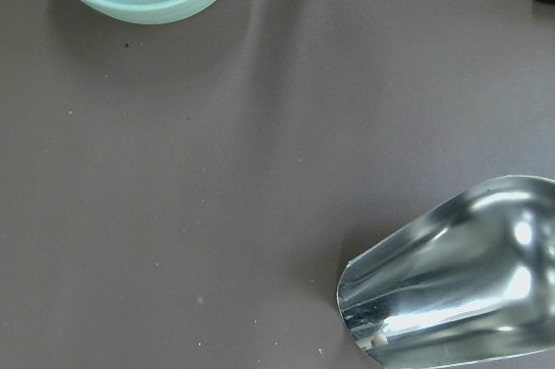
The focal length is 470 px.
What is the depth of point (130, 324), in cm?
29.9
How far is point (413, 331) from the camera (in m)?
0.278
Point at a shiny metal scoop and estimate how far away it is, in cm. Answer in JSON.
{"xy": [477, 282], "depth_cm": 27.1}
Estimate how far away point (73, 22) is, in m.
0.317
